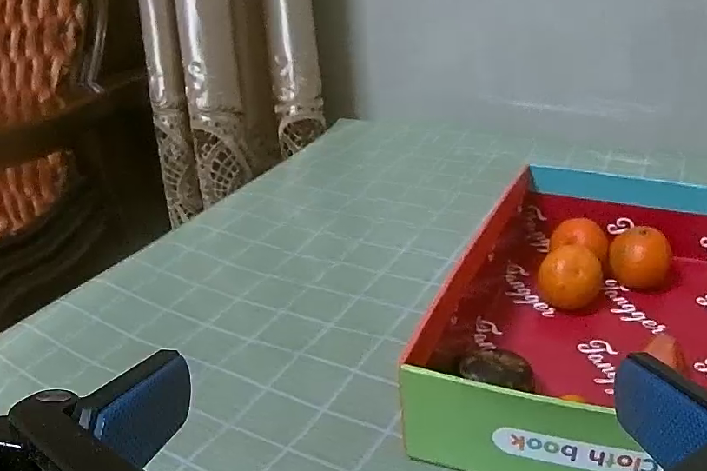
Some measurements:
What's the tiny orange fruit seen at <571, 273>'s width? Reply in plain English.
=> To fit around the tiny orange fruit seen at <571, 273>, the fingers should spread 0.039 meters.
